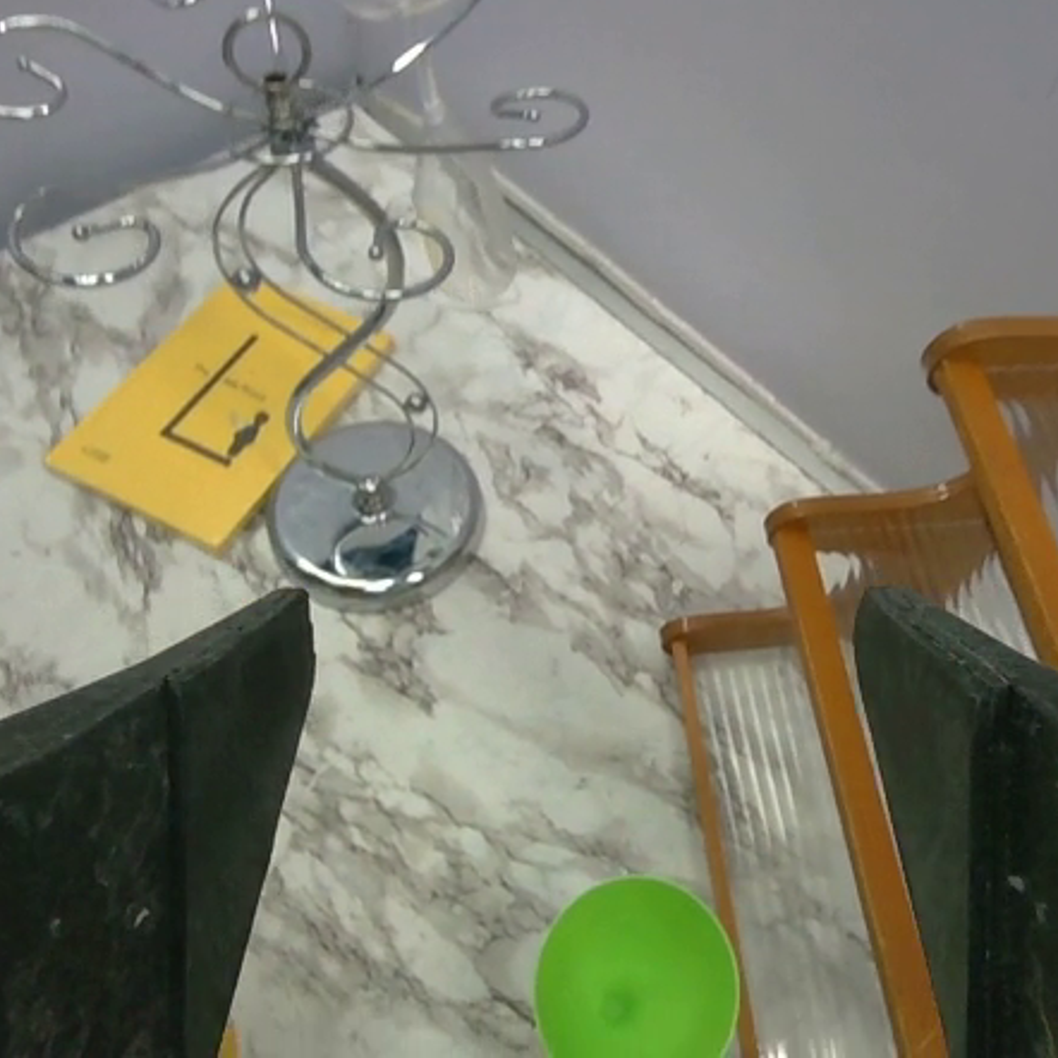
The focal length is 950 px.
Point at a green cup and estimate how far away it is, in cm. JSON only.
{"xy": [637, 980], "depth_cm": 45.7}
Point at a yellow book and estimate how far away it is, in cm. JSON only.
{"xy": [185, 446], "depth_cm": 66.7}
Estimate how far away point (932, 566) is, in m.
0.560
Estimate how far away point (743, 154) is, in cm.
64.9
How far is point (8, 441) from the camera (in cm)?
67.1
